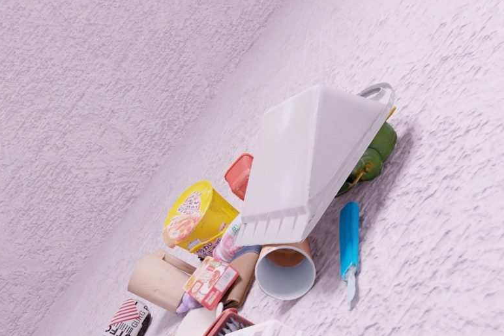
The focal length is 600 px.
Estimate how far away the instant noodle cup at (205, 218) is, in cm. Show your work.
Edges: (210, 183), (167, 246)
Real size ≈ 14.5 cm
Size in pixels = sqrt((210 - 167)^2 + (246 - 183)^2) = 76 px
Depth = focal length * real size / size in pixels = 600 * 14.5 / 76 = 114.5 cm
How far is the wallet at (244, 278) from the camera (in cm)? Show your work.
Edges: (247, 246), (234, 308)
Real size ≈ 10.4 cm
Size in pixels = sqrt((247 - 234)^2 + (308 - 246)^2) = 63 px
Depth = focal length * real size / size in pixels = 600 * 10.4 / 63 = 99.0 cm
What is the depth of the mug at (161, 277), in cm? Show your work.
Edges: (134, 267), (184, 292)
Real size ≈ 10.8 cm
Size in pixels = sqrt((184 - 134)^2 + (292 - 267)^2) = 56 px
Depth = focal length * real size / size in pixels = 600 * 10.8 / 56 = 115.7 cm
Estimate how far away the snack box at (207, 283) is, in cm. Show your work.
Edges: (225, 261), (196, 301)
Real size ≈ 8.1 cm
Size in pixels = sqrt((225 - 196)^2 + (301 - 261)^2) = 49 px
Depth = focal length * real size / size in pixels = 600 * 8.1 / 49 = 99.2 cm
